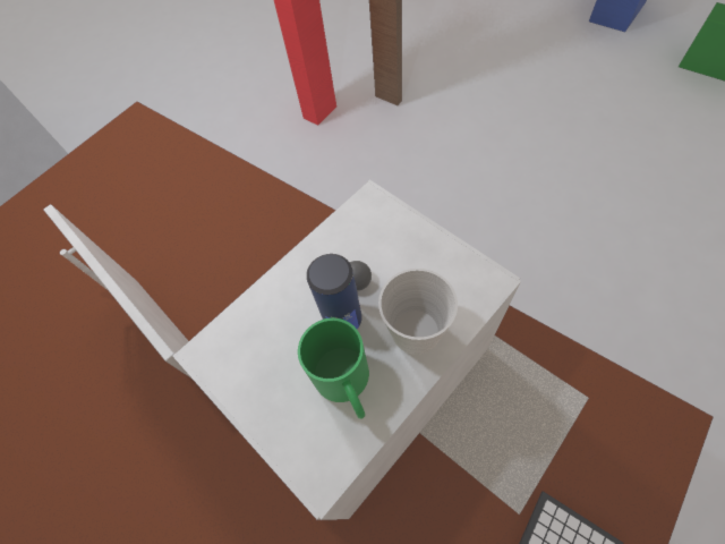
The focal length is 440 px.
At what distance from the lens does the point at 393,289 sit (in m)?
0.542

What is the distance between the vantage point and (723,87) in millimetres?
2038

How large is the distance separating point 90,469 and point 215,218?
583 millimetres

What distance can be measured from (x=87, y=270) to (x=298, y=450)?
23.62 inches

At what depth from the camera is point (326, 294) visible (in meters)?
0.480

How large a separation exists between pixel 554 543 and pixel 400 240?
53.0 cm

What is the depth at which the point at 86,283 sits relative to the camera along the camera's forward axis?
1013 mm

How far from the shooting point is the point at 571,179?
1.850 meters

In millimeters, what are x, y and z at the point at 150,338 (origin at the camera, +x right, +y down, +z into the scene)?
(-299, 93, 616)

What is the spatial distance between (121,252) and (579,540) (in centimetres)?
109.0

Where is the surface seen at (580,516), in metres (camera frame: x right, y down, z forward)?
(0.349, 0.391, 0.701)

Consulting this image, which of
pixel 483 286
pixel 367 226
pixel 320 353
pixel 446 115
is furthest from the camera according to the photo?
pixel 446 115

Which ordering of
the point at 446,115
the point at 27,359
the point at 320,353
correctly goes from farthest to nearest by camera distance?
the point at 446,115 > the point at 27,359 > the point at 320,353

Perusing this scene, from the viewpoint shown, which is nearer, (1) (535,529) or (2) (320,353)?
(2) (320,353)

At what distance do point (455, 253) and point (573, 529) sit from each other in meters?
0.480

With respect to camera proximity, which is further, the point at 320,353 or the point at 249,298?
the point at 249,298

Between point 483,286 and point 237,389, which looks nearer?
point 237,389

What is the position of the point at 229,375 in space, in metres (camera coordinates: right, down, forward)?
(-0.176, 0.137, 0.580)

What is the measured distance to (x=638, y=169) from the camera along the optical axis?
1.848m

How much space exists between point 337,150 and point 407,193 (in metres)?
0.418

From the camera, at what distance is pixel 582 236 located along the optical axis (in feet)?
5.614

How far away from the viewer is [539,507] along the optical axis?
71.1 cm

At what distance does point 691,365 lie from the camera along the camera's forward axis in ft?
4.723
